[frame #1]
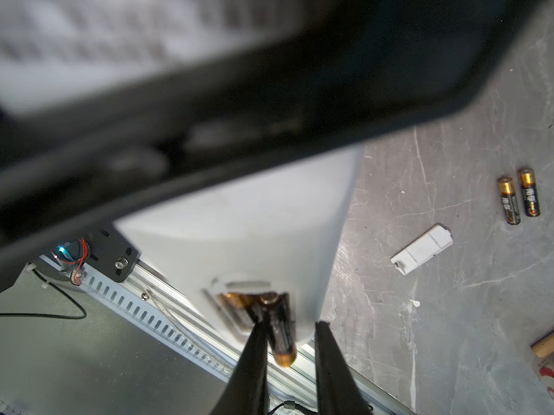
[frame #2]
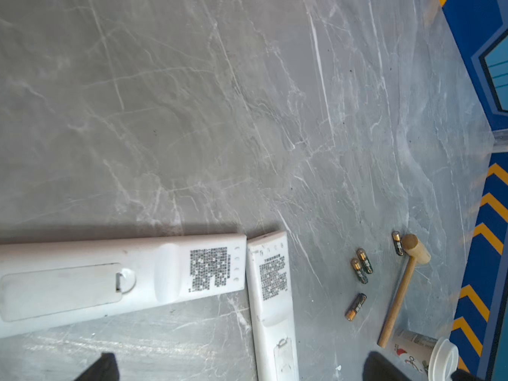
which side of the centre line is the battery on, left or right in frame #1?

right

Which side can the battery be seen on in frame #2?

right

